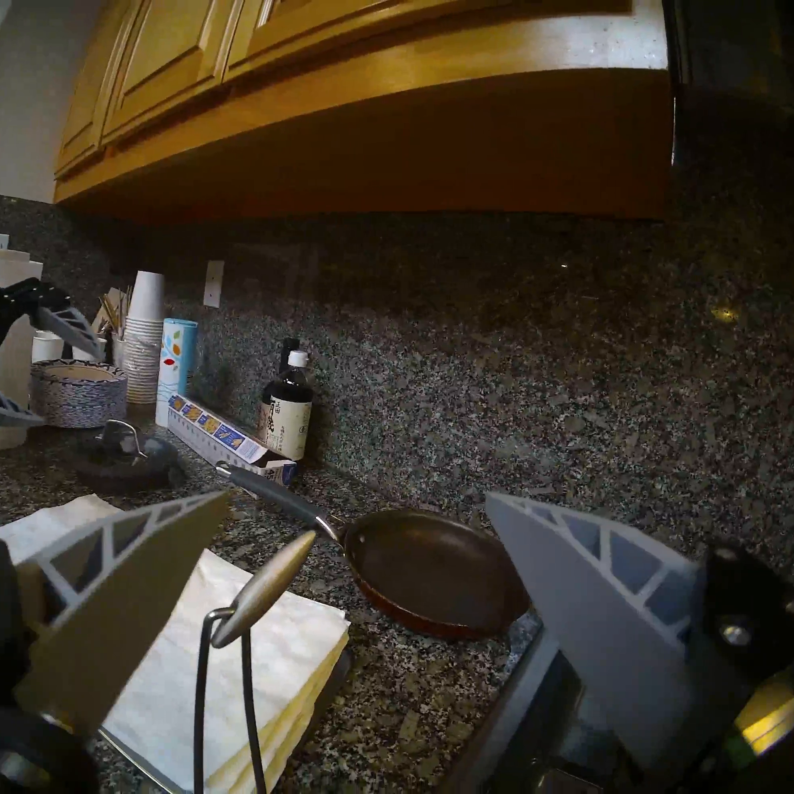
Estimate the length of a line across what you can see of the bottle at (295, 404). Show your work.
Actual size ≈ 6.5 cm
Endpoints: (271, 403), (311, 406)
Size in the image = √((311 - 271)² + (406 - 403)²) = 40 px
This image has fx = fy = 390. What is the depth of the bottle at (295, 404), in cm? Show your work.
Distance from the camera = focal length × actual size / size in the image = 390 × 6.5 / 40 = 63.4 cm
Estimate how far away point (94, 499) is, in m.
0.456
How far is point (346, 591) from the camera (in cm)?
39.8
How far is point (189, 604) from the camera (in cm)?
28.0
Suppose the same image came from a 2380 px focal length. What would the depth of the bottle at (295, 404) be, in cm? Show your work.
Distance from the camera = focal length × actual size / size in the image = 2380 × 6.5 / 40 = 386.8 cm
